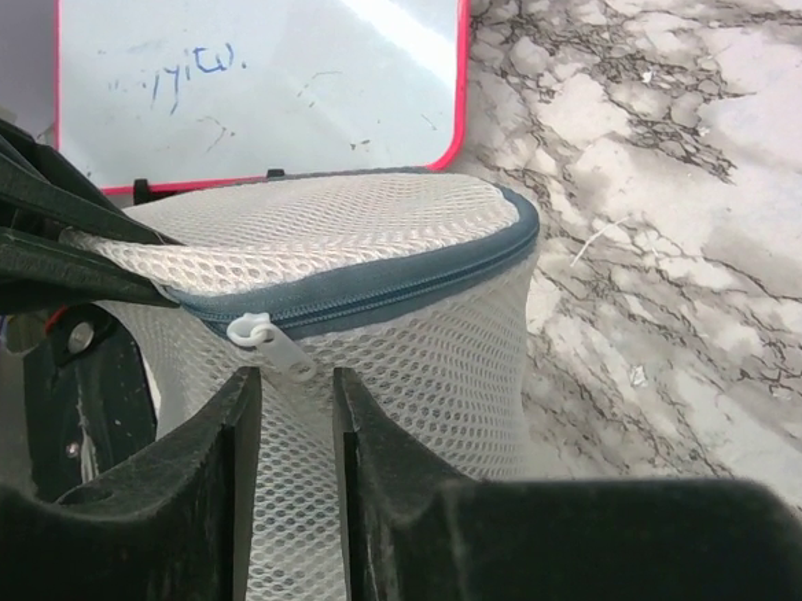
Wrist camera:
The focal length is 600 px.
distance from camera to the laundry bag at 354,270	14 cm
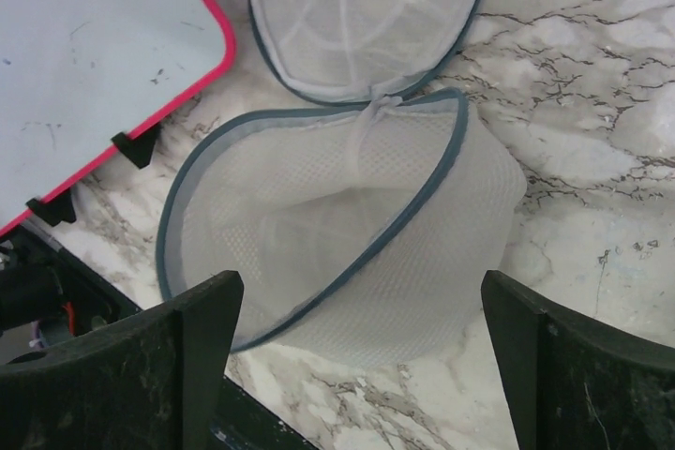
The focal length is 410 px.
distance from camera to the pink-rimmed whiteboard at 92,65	29 cm
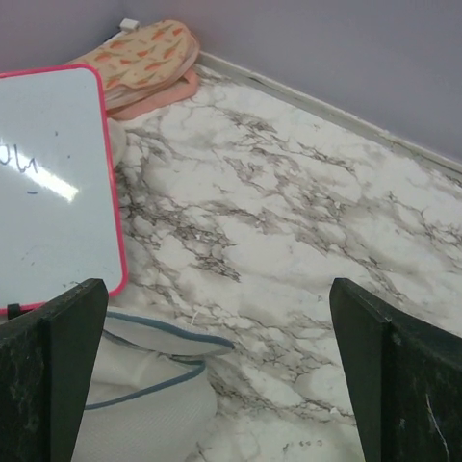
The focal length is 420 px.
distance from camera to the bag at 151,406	44 cm
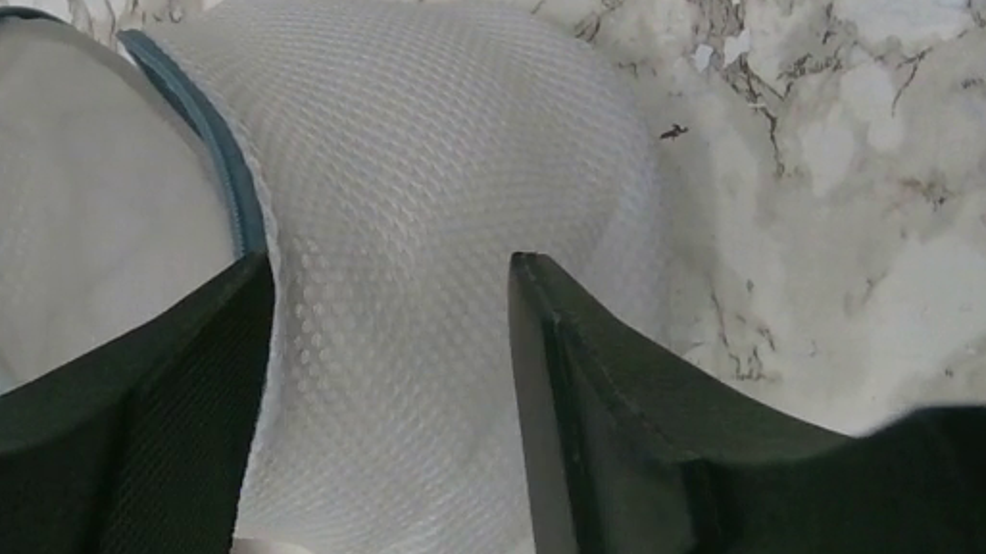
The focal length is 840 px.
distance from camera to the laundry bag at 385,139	19 cm
